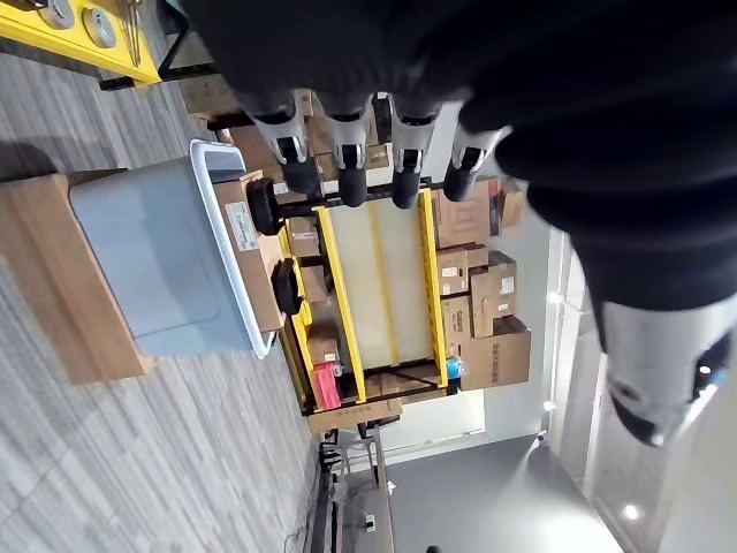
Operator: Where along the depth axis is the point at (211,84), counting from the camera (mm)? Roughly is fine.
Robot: 1770 millimetres
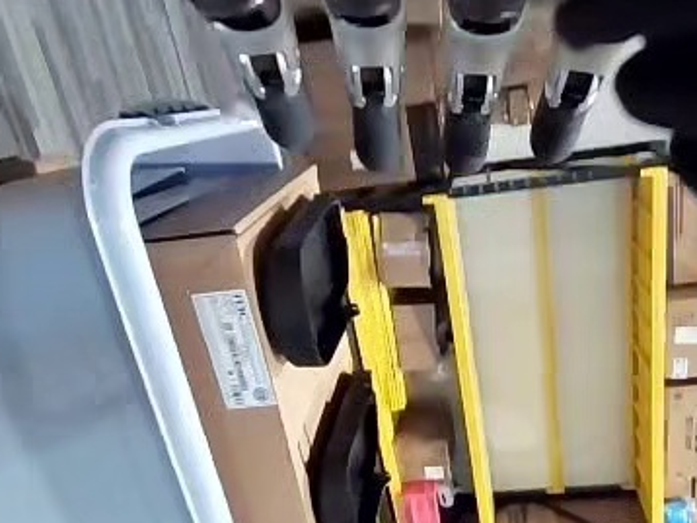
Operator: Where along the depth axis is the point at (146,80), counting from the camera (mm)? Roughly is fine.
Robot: 1403 millimetres
